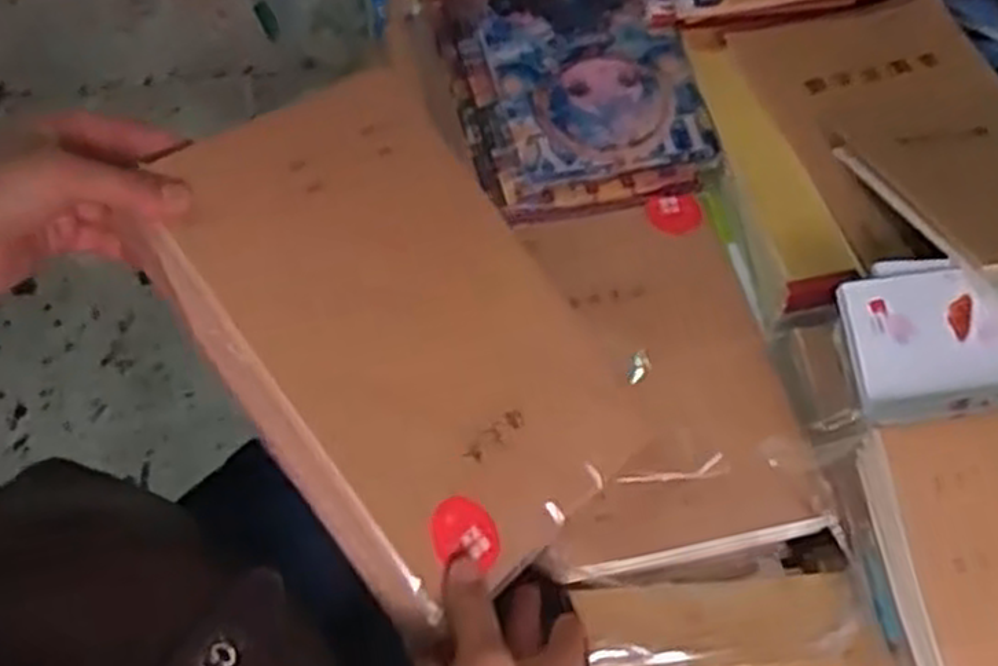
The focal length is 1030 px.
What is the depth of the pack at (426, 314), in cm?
52.7
